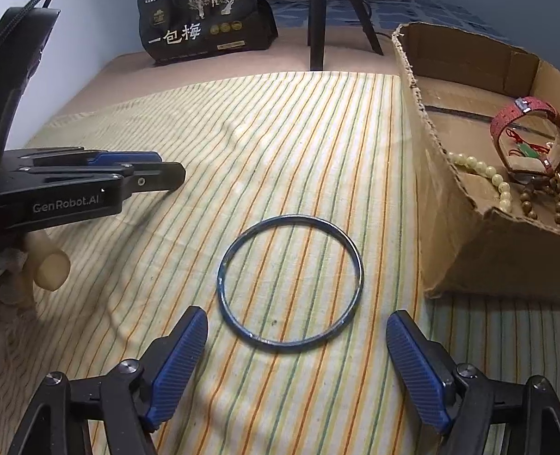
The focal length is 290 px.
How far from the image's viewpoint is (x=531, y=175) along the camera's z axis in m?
0.13

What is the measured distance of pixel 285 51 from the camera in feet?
1.18

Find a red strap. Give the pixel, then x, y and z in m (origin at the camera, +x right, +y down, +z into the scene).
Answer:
(518,116), at (0.138, -0.067, 0.113)

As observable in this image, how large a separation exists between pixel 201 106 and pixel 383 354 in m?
0.27

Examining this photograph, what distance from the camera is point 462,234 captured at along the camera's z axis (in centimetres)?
7.4

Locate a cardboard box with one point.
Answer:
(522,255)

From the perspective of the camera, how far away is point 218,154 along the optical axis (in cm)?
20.3

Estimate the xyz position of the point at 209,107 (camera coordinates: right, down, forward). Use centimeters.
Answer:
(-7.1, -11.9, 26.0)

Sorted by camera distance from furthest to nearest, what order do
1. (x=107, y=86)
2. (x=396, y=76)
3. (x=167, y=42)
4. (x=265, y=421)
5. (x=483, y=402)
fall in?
(x=107, y=86), (x=167, y=42), (x=396, y=76), (x=265, y=421), (x=483, y=402)

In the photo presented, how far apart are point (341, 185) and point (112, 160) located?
155 mm

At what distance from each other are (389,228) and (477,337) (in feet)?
0.23

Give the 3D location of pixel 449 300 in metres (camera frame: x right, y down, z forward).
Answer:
(0.078, 0.033, 0.112)

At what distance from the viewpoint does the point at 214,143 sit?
215 millimetres

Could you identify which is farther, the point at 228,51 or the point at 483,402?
the point at 228,51

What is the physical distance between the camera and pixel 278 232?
0.15 m

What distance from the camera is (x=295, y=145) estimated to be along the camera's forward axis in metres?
0.20

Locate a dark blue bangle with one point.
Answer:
(291, 220)

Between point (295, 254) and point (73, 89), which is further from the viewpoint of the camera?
point (73, 89)

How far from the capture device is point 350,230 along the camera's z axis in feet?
0.47

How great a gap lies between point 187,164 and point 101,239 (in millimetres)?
84
